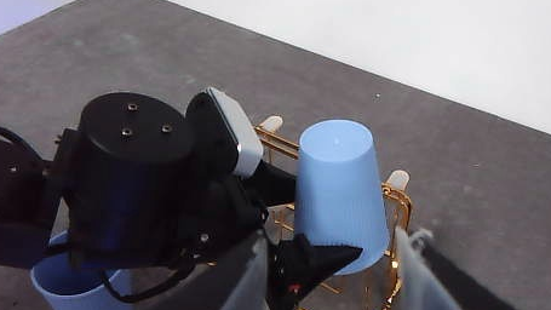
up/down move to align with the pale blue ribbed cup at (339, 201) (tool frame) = down 9 centimeters
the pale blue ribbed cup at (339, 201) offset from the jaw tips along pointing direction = 19 centimeters
